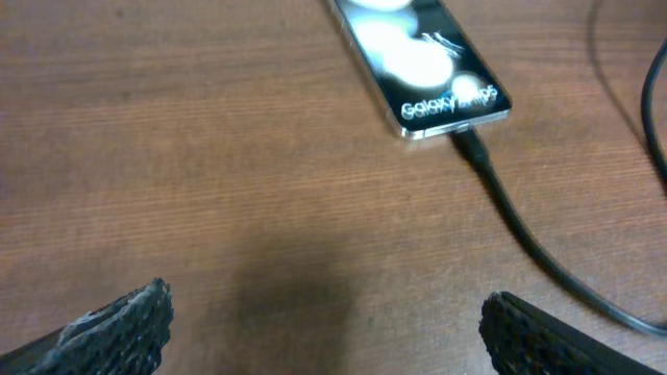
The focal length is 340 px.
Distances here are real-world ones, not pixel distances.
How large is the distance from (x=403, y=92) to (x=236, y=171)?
9.6cm

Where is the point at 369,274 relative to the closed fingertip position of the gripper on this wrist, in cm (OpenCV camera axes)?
(1.5, 0.1, 4.2)

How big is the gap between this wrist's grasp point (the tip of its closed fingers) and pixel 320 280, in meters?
0.039

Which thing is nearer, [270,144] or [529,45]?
[270,144]

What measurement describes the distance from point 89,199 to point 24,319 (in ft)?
0.151

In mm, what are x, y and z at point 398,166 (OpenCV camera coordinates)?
(31, -11, 163)

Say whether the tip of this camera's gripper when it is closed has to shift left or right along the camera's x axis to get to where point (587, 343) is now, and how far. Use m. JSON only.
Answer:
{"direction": "right", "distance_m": 0.051}

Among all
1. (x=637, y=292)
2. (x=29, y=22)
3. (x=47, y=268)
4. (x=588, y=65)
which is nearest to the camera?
(x=47, y=268)

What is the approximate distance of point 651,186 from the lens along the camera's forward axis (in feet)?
0.588

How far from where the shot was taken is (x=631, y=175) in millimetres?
181

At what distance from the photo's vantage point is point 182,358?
116 mm

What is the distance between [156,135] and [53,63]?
0.068 meters

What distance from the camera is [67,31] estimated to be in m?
0.173

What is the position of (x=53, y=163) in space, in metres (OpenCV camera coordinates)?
(-0.118, -0.011, 0.141)

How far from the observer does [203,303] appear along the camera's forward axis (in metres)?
0.124

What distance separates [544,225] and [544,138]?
5.4 centimetres

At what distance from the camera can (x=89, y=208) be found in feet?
0.440

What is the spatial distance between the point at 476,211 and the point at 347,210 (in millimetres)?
61

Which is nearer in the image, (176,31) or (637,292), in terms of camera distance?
(637,292)

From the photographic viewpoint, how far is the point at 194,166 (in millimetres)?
149

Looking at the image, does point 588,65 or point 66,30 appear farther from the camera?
point 588,65

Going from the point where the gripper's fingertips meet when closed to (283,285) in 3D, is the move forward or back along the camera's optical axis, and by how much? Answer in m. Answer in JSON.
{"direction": "forward", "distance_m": 0.036}

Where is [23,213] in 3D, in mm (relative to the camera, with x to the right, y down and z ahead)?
(-121, 10, 130)

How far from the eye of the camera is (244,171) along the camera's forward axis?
15.1 cm

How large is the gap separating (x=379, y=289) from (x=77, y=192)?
129 millimetres

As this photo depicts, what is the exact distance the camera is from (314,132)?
0.541 ft

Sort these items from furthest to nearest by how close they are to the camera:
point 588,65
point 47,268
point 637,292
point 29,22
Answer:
1. point 588,65
2. point 29,22
3. point 637,292
4. point 47,268
